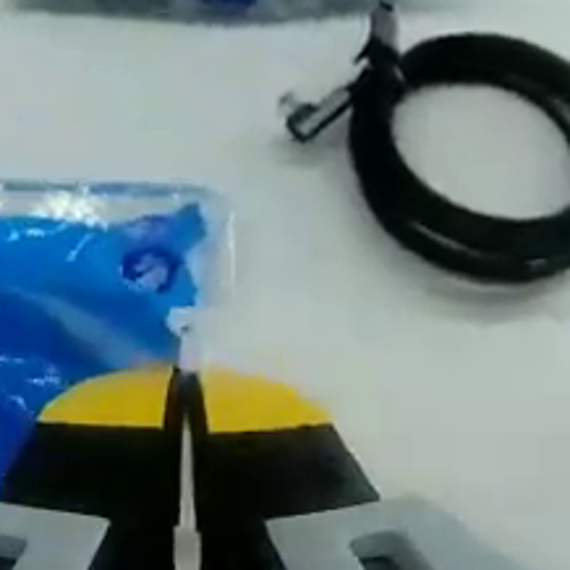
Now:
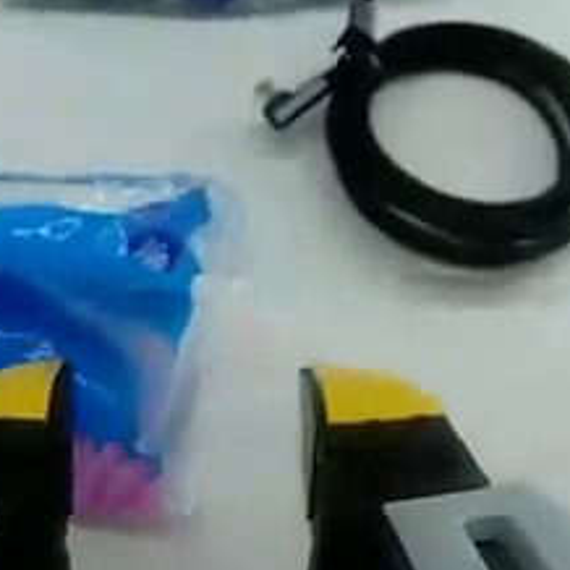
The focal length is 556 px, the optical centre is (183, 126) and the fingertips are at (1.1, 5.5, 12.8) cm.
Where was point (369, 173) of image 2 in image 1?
[394, 189]
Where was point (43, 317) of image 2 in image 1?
[46, 341]
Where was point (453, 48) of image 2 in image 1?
[474, 59]
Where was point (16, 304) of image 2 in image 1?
[21, 328]
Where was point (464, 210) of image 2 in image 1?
[487, 226]
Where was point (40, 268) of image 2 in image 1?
[45, 290]
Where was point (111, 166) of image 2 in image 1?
[124, 174]
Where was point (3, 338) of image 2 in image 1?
[6, 363]
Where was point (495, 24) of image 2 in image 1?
[515, 36]
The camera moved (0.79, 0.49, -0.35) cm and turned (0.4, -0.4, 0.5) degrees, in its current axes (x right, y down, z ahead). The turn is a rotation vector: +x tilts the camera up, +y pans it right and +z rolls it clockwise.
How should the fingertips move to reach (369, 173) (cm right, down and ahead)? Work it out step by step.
Same point in image 1: (394, 189)
Lens distortion: too large to triangulate
Estimated depth ≈ 15.8 cm
Right of the camera ≈ 5.5 cm
Down from the camera ≈ 1.4 cm
From the fingertips = (right, down, depth) - fingertips = (5.5, 1.4, 15.8) - (1.1, 5.5, 12.8) = (4.4, -4.1, 3.0) cm
Between the fingers? no
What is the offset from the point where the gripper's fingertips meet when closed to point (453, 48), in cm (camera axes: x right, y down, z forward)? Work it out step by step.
Same point in image 1: (474, 59)
Lens distortion: too large to triangulate
Estimated depth ≈ 18.9 cm
Right of the camera ≈ 10.1 cm
Down from the camera ≈ -2.9 cm
From the fingertips = (right, down, depth) - fingertips = (10.1, -2.9, 18.9) - (1.1, 5.5, 12.8) = (9.0, -8.4, 6.1) cm
Between the fingers? no
